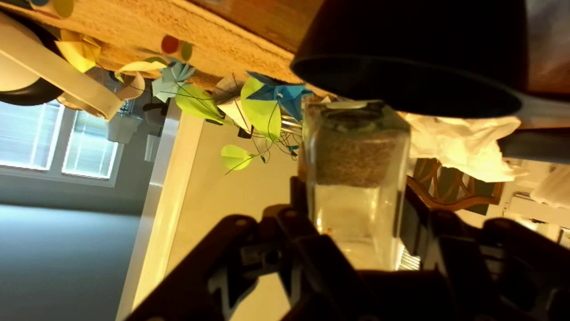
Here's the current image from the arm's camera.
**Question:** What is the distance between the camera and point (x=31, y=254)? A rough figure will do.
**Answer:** 11 feet

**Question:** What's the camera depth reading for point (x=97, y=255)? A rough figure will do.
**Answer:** 12 feet

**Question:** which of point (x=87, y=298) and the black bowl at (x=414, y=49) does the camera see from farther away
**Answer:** Point (x=87, y=298)

